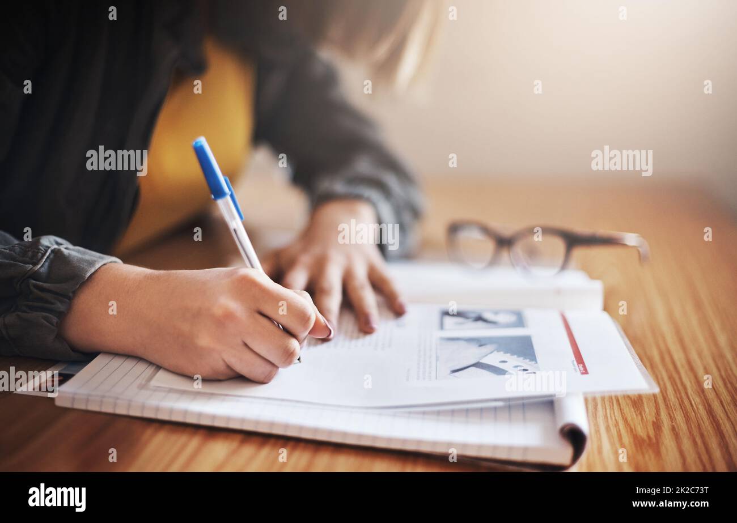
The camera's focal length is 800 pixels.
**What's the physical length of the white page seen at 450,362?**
It's about 10.4 inches long.

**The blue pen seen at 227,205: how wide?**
roughly 0.4 inches

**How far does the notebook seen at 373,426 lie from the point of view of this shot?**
Approximately 15.5 inches.

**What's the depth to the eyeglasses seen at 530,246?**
The camera is 28.6 inches from the eyeglasses seen at 530,246.

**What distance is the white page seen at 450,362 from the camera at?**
The camera is 17.4 inches from the white page seen at 450,362.

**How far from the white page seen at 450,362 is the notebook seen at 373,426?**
Best guess: 2.8 inches.

